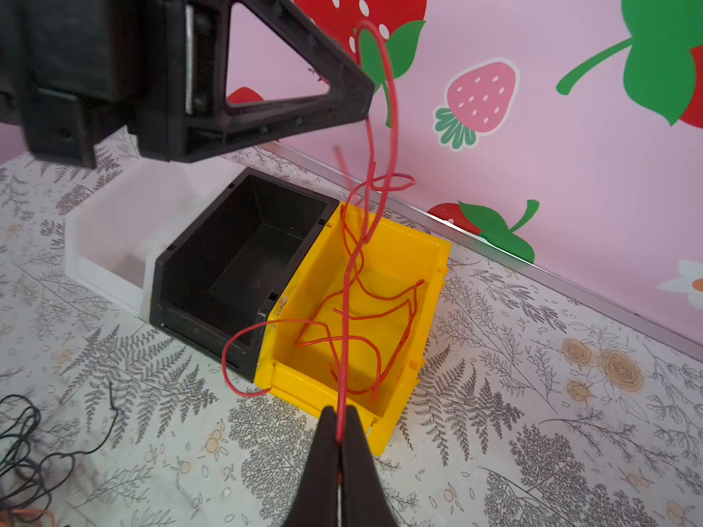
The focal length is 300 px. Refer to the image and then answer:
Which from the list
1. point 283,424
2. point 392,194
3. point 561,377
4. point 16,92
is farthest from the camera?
point 392,194

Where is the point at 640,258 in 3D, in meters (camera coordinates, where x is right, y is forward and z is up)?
(0.308, 0.328, 0.005)

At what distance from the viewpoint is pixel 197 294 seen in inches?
12.53

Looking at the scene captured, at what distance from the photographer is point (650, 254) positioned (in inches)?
12.59

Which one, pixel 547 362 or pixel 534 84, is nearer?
pixel 534 84

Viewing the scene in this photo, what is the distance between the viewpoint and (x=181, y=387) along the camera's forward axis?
0.281 metres

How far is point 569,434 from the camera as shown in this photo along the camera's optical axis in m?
0.278

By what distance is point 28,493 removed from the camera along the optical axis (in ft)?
0.762

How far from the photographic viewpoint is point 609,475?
0.863 ft

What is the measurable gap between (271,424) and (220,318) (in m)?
0.116

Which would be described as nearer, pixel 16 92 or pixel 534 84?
pixel 16 92

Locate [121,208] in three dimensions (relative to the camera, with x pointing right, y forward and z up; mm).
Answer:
(-265, 329, 60)

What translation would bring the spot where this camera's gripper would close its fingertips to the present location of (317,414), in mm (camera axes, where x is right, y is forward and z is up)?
(-23, 150, -68)

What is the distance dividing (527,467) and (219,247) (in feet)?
1.162

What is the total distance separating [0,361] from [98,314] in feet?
0.290

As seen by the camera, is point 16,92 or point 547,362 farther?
point 547,362

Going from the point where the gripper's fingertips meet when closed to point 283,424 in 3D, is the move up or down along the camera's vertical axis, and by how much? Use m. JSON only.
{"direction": "down", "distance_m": 0.088}

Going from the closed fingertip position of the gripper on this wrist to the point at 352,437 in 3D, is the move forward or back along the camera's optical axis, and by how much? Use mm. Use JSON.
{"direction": "back", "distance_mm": 17}

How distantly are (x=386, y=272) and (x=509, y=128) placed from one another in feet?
0.631

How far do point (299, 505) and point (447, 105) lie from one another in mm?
364

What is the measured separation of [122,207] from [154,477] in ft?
0.862

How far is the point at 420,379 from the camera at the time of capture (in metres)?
0.297

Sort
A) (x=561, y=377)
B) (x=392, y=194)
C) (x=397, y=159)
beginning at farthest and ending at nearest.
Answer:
(x=392, y=194) → (x=397, y=159) → (x=561, y=377)

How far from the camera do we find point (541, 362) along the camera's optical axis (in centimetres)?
31.3

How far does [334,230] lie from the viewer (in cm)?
29.5

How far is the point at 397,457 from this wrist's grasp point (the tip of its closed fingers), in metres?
0.202

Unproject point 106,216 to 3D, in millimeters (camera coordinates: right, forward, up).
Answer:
(-272, 315, 49)
